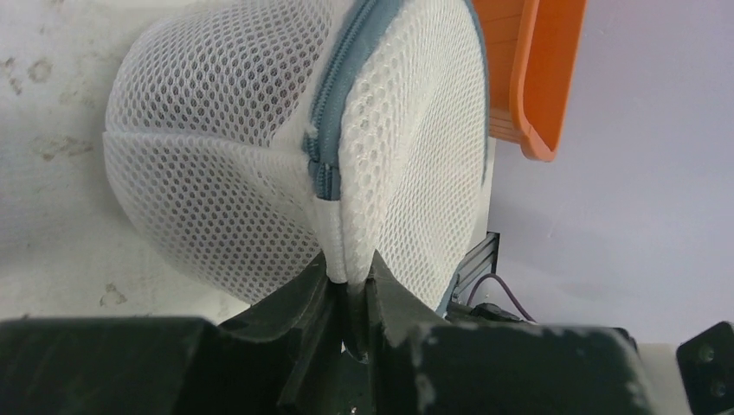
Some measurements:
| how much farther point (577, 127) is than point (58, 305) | 47.3 centimeters. |
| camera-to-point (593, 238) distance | 67.0 centimeters. |
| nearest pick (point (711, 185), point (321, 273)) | Point (321, 273). |
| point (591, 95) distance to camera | 62.9 centimeters. |
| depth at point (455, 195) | 19.9 centimeters. |
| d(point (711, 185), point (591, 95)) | 22.1 centimeters. |
